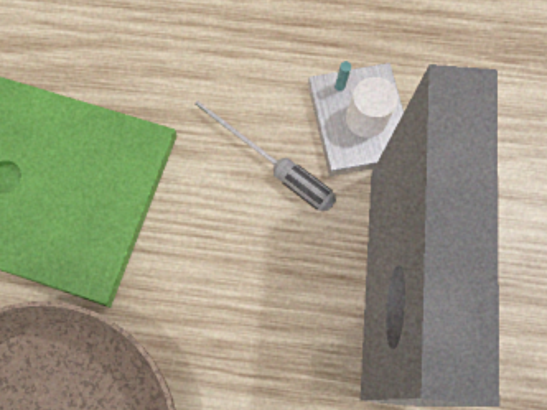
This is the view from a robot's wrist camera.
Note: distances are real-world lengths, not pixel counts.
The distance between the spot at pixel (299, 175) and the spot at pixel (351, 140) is 1.5 in.
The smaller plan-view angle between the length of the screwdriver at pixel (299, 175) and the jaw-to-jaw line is 40 deg.
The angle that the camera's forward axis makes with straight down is 18 deg.
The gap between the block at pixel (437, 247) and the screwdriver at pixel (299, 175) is 0.8 in.
